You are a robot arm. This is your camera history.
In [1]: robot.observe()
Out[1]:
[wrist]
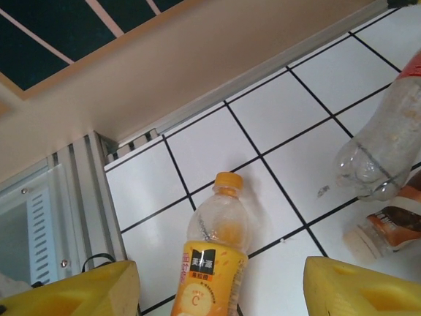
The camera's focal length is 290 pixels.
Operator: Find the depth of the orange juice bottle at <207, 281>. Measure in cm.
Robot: 24.0
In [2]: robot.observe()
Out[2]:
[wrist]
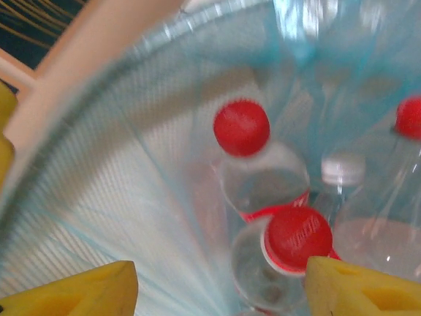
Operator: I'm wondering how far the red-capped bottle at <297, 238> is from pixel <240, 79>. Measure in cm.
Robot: 9.1
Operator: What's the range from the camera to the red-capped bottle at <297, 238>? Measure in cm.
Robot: 12.5
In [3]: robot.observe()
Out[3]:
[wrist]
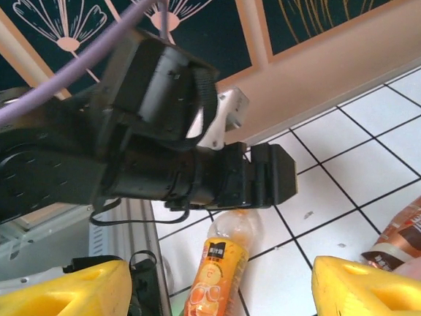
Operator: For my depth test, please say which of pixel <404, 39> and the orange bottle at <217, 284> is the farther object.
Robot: pixel <404, 39>
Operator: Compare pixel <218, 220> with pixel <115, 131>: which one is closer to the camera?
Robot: pixel <115, 131>
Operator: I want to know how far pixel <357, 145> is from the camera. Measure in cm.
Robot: 47.5
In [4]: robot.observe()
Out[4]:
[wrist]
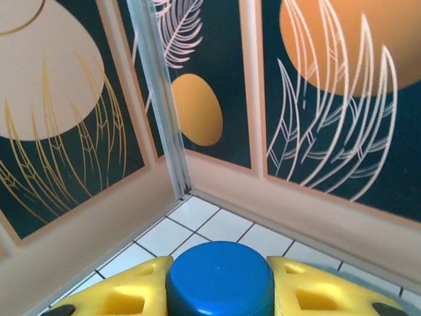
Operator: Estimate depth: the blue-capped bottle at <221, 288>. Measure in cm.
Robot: 7.2
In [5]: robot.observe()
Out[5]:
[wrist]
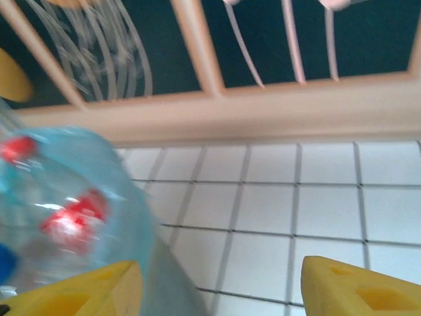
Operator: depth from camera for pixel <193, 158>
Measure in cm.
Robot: 62.1
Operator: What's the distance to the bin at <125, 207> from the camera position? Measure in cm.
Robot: 20.2
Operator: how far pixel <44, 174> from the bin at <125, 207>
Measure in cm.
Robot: 12.6
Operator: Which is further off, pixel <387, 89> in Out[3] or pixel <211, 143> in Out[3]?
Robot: pixel <387, 89> in Out[3]
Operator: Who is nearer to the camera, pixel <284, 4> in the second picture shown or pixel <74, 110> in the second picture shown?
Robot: pixel <284, 4> in the second picture shown
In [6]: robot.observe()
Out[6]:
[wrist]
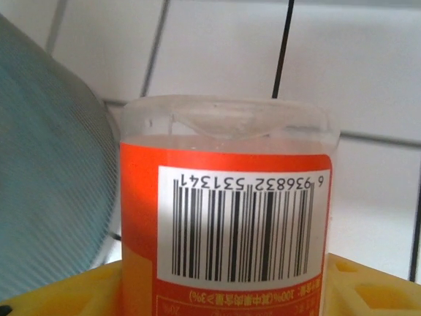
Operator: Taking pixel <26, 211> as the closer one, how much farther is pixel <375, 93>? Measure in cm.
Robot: 4.5
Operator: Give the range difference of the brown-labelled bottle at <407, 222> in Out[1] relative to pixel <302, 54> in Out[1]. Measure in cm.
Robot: -17.9
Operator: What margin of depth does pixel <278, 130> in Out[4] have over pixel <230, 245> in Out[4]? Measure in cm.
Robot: 46.6
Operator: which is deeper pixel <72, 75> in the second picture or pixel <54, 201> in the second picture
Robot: pixel <72, 75> in the second picture
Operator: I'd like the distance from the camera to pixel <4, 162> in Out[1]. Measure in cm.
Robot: 43.5
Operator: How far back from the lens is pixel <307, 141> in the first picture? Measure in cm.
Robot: 34.4
